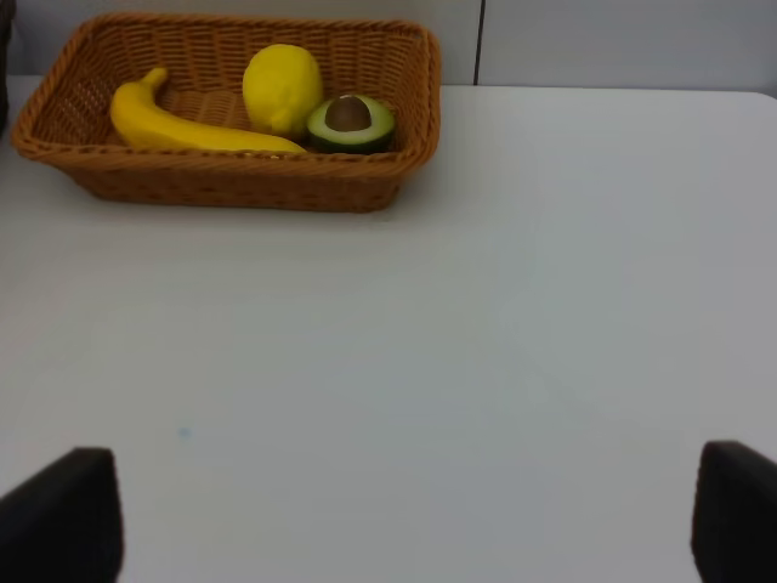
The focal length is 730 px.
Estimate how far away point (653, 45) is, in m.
0.640
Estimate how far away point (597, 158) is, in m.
0.598
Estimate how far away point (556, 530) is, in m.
0.380
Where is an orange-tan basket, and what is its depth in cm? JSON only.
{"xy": [232, 181], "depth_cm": 51.3}
